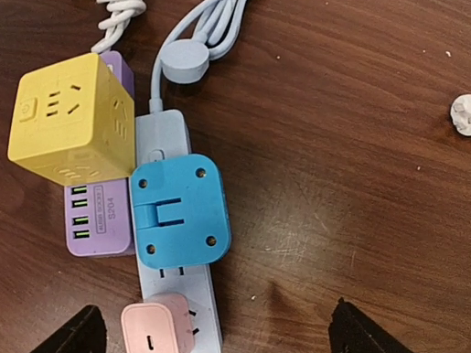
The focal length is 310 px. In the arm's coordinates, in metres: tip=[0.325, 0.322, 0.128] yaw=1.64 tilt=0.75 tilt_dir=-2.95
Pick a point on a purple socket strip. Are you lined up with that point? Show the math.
Purple socket strip: at (97, 212)
Where the gripper would land, going straight down: (237, 292)
Error right in the picture ≈ -0.091 m
Error up in the picture ≈ 0.052 m
Picture right, in the arm's axes = (cos(yaw), sin(yaw)) = (cos(1.64), sin(1.64)) = (-0.069, 0.998)
Picture up, in the arm's axes = (-sin(yaw), cos(yaw)) = (-0.998, -0.069)
Move = error right · picture right + error up · picture up = -0.091 · (-0.069, 0.998) + 0.052 · (-0.998, -0.069) = (-0.046, -0.094) m
Target = tip + move = (0.325, 0.322) + (-0.046, -0.094) = (0.279, 0.228) m
Distance to move = √((-0.046)² + (-0.094)²) = 0.105 m
Lined up (within 0.02 m)? 0.105 ≥ 0.02, so no
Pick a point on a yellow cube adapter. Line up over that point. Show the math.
Yellow cube adapter: at (73, 123)
Where the gripper would land, going straight down: (237, 292)
Error right in the picture ≈ -0.076 m
Error up in the picture ≈ 0.088 m
Picture right, in the arm's axes = (cos(yaw), sin(yaw)) = (cos(1.64), sin(1.64)) = (-0.069, 0.998)
Picture up, in the arm's axes = (-sin(yaw), cos(yaw)) = (-0.998, -0.069)
Move = error right · picture right + error up · picture up = -0.076 · (-0.069, 0.998) + 0.088 · (-0.998, -0.069) = (-0.083, -0.082) m
Target = tip + move = (0.325, 0.322) + (-0.083, -0.082) = (0.242, 0.240) m
Distance to move = √((-0.083)² + (-0.082)²) = 0.117 m
Lined up before moving (within 0.02 m)? 0.117 ≥ 0.02, so no
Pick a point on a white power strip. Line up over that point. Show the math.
White power strip: at (163, 132)
Where the gripper would land, going straight down: (237, 292)
Error right in the picture ≈ -0.047 m
Error up in the picture ≈ 0.108 m
Picture right, in the arm's axes = (cos(yaw), sin(yaw)) = (cos(1.64), sin(1.64)) = (-0.069, 0.998)
Picture up, in the arm's axes = (-sin(yaw), cos(yaw)) = (-0.998, -0.069)
Move = error right · picture right + error up · picture up = -0.047 · (-0.069, 0.998) + 0.108 · (-0.998, -0.069) = (-0.105, -0.054) m
Target = tip + move = (0.325, 0.322) + (-0.105, -0.054) = (0.220, 0.268) m
Distance to move = √((-0.105)² + (-0.054)²) = 0.118 m
Lined up before moving (within 0.02 m)? 0.118 ≥ 0.02, so no
